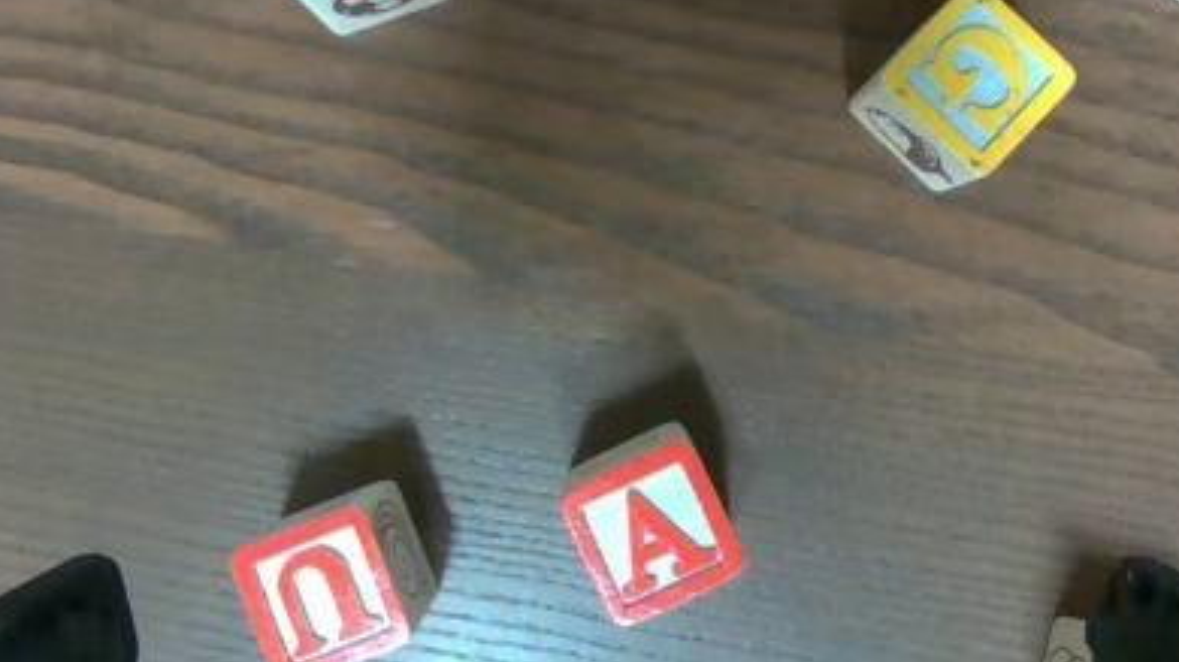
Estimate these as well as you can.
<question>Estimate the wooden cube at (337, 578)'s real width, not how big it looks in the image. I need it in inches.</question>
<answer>around 1.5 inches</answer>
